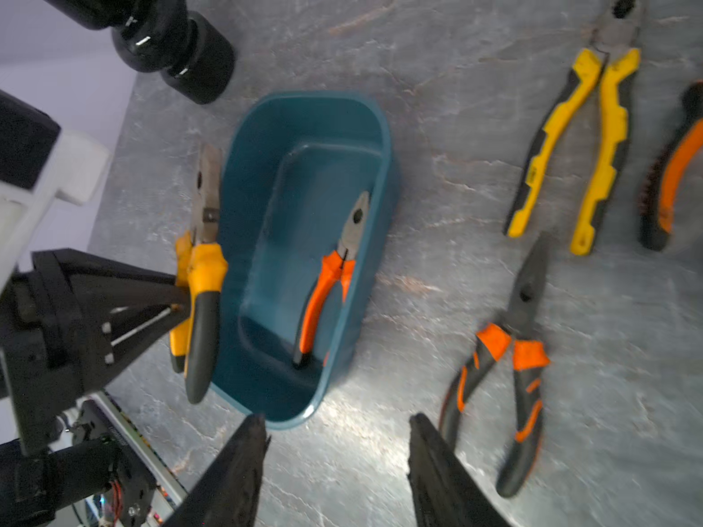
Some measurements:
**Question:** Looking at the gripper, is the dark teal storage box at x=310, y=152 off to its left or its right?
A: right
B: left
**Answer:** B

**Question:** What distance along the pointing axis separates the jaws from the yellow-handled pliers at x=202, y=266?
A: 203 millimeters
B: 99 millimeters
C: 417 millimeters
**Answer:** B

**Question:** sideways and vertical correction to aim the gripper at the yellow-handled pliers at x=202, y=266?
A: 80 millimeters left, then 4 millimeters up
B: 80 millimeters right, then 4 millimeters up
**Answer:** A

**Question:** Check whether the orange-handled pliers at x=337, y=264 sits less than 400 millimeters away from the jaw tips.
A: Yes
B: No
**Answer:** A

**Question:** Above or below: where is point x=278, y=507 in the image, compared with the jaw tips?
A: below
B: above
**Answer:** A

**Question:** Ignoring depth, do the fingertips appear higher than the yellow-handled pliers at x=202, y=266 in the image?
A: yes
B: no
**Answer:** B

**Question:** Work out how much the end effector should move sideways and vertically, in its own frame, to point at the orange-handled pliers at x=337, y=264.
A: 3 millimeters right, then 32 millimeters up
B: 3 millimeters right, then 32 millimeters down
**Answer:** B

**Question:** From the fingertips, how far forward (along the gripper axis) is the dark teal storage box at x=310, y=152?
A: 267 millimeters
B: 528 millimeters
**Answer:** A

